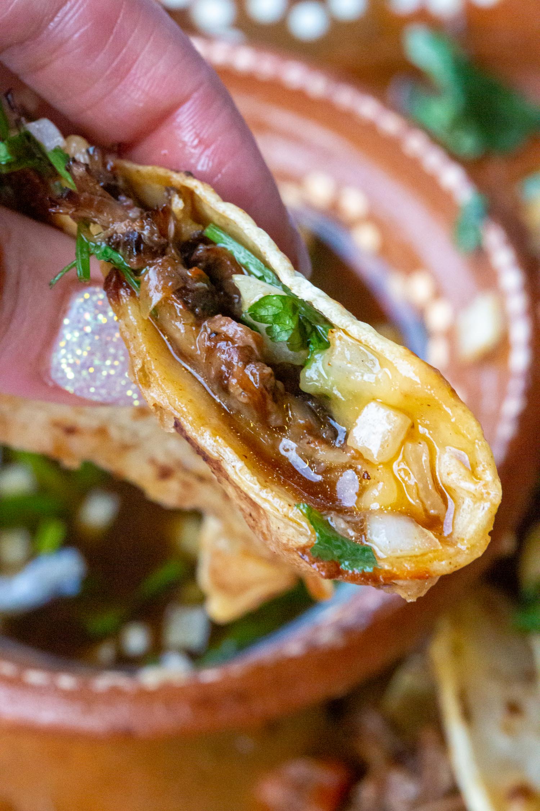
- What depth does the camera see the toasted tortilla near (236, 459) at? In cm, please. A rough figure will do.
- Roughly 13 centimetres.
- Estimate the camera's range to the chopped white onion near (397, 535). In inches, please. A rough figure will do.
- Roughly 5 inches.
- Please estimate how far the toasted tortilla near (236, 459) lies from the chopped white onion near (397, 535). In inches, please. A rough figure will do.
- Roughly 1 inch.
